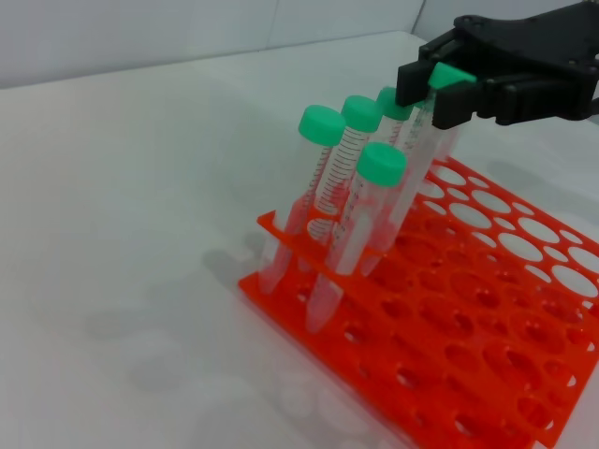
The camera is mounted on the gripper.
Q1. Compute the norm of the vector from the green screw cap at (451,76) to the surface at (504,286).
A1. ~4.9 in

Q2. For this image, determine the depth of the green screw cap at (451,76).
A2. ~10.4 in

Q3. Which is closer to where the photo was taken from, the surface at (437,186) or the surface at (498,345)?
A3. the surface at (498,345)

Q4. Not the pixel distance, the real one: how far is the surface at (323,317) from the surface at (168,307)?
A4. ~3.2 in

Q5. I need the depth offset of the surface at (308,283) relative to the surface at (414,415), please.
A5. ~2.0 in

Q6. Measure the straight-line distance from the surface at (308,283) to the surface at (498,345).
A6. ~4.2 in

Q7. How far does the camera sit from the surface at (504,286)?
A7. ~12.5 in

